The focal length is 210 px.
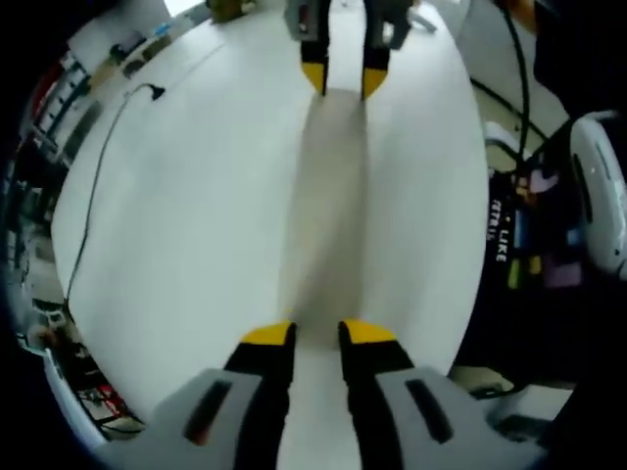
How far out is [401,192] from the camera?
0.579 ft

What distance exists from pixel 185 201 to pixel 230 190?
58mm

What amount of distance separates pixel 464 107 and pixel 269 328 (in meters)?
0.367

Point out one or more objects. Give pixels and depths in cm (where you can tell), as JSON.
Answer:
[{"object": "black cable", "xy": [95, 186]}, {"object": "white table", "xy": [196, 215], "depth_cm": 18.1}, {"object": "dark printed fabric", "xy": [509, 236]}]

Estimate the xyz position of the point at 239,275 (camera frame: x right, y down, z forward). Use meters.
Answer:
(-0.069, 0.037, 0.164)

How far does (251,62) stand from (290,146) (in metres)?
0.248

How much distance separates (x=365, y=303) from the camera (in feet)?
0.504

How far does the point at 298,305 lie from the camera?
0.427 feet

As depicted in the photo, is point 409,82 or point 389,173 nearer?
point 389,173

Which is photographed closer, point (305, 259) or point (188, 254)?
point (305, 259)

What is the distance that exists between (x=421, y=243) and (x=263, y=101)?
0.249m

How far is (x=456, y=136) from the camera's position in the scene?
0.194 m

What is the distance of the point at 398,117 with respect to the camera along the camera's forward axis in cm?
20.2

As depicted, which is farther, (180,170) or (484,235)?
(180,170)

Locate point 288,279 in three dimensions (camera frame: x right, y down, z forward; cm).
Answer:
(-2.2, 3.3, 13.9)

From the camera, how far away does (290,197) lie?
0.180 m

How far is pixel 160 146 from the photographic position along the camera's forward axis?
21.8 centimetres

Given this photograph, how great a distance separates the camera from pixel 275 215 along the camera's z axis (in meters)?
0.176
